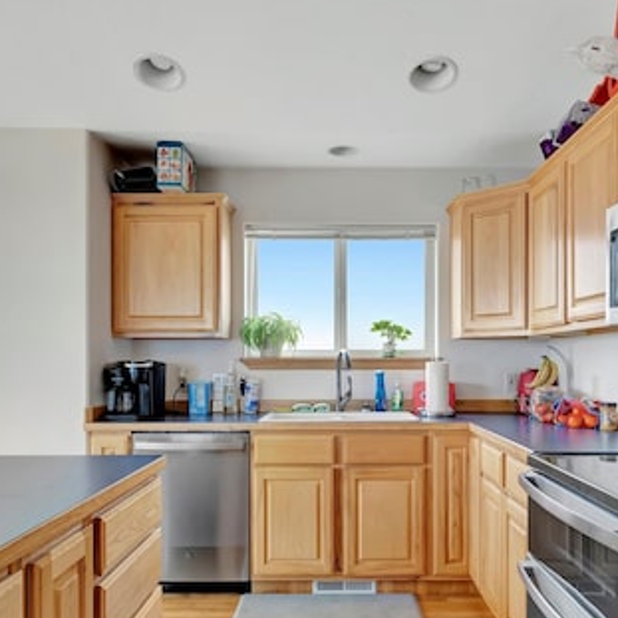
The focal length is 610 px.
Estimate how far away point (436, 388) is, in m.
3.323
